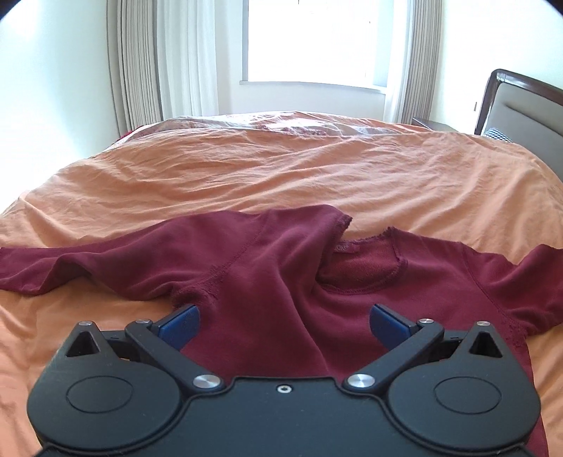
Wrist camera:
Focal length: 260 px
the depth at point (378, 79)? Answer: Around 249 centimetres.
How far back from the lens is point (270, 353)? Answer: Around 20 centimetres.
Where along the depth axis is point (441, 231), counting from the camera? Answer: Around 37 centimetres.
100 centimetres: is point (242, 109) farther than that from the camera? Answer: Yep.
quick check: point (87, 100) or point (303, 210) closer to cam? Answer: Point (303, 210).
From the camera, how far is point (474, 92)? Answer: Around 142 centimetres.
Let me check the distance from point (303, 210) to point (87, 100). Answer: Around 252 centimetres.
Distance between point (242, 109) and point (441, 231) please Answer: Around 247 centimetres.
